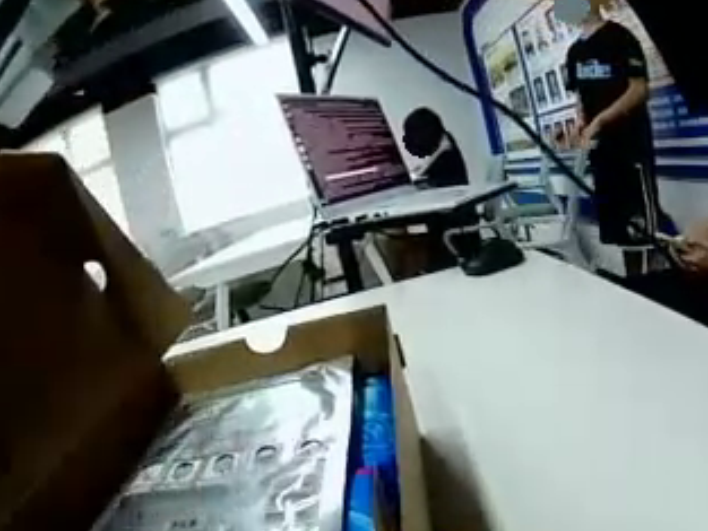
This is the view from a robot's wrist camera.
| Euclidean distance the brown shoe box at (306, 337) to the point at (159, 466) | 118 millimetres. |
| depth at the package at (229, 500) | 177 millimetres. |
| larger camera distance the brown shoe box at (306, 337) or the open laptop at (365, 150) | The open laptop. |
